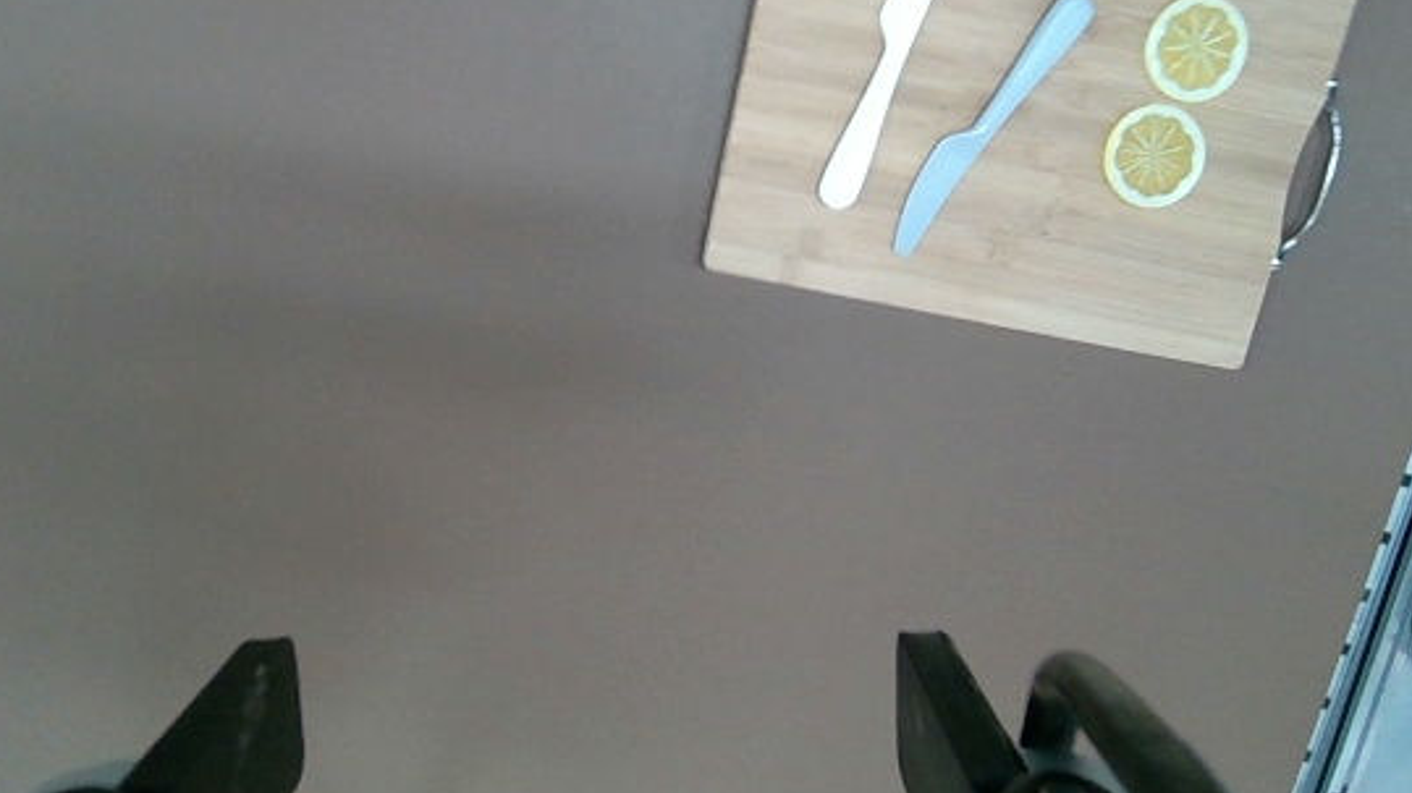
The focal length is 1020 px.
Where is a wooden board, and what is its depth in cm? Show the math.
Pixel: (1033, 249)
Endpoints: (746, 52), (1291, 172)
Size in pixels = √((1291 − 746)² + (172 − 52)²) = 558 px
Real size ≈ 32.4 cm
Distance from the camera = focal length × real size / size in pixels = 1020 × 32.4 / 558 = 59.2 cm
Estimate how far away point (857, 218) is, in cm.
57.9
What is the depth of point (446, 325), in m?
0.596
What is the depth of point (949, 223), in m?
0.581
